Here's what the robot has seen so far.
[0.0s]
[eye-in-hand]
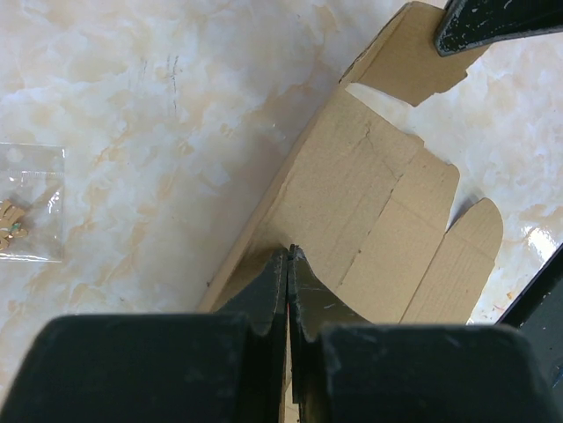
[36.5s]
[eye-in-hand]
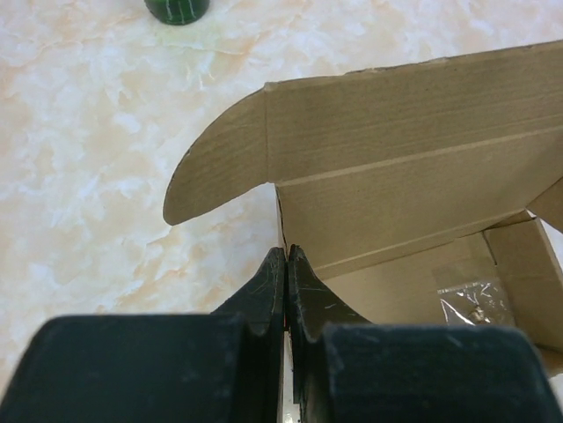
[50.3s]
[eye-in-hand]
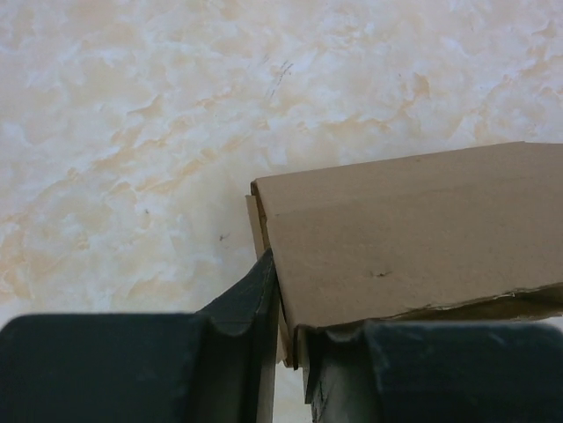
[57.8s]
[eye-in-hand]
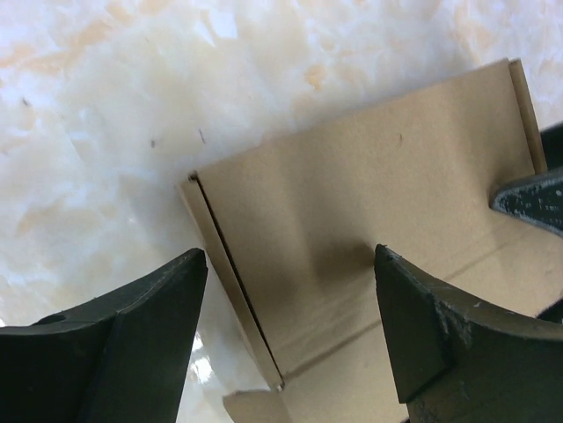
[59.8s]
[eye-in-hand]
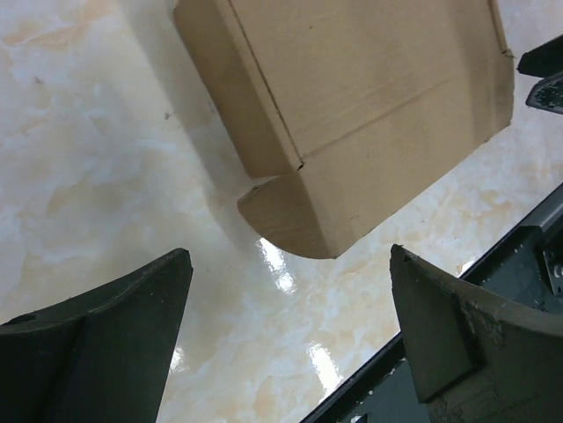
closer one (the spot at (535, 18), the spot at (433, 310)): the spot at (433, 310)
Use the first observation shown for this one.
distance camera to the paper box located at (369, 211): 16.0 cm
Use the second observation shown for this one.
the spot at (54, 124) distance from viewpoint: 28.6 cm
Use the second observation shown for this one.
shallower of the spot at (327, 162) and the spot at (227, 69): the spot at (327, 162)
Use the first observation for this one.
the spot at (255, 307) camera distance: 8.4 cm
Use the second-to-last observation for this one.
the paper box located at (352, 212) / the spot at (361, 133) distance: 3.4 cm
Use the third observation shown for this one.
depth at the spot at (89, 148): 24.2 cm
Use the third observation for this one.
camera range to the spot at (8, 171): 23.2 cm
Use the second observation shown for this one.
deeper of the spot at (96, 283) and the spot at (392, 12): the spot at (392, 12)
